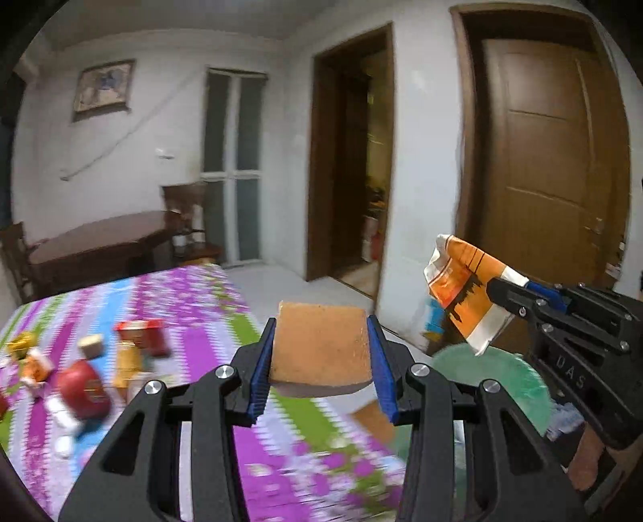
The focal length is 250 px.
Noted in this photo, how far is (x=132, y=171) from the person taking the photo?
4.860ft

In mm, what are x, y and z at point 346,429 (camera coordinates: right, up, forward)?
(24, -171, 217)

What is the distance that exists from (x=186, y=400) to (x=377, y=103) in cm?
285.5

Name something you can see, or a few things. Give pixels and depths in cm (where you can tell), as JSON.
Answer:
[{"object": "bench", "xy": [193, 321], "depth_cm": 38.8}, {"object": "green bin", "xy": [506, 382]}, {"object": "brown block", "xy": [320, 348], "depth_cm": 9.7}]

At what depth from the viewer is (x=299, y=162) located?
80.58 inches

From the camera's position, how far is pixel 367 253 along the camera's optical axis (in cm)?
282.0

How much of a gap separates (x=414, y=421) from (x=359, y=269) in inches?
101.27

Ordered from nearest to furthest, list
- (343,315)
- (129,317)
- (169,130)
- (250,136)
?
(343,315), (129,317), (169,130), (250,136)

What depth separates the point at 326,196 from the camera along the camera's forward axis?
6.976ft

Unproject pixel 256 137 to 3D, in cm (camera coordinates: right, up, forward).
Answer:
(-66.1, 128.7, 215.7)

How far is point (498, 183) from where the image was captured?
1025mm

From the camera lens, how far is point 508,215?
3.338 feet

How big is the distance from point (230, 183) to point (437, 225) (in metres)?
1.881

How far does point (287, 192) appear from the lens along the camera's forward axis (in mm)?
2283

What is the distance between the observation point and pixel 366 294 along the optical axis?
208.8 cm

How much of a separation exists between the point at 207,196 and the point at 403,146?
5.734ft

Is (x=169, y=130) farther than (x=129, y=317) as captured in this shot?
Yes

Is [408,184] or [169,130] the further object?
[169,130]
